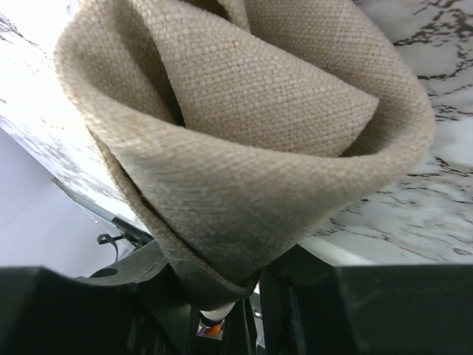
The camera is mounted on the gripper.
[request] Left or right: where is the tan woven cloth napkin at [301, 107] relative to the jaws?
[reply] Right.
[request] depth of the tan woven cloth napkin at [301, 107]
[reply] 6.3 centimeters.
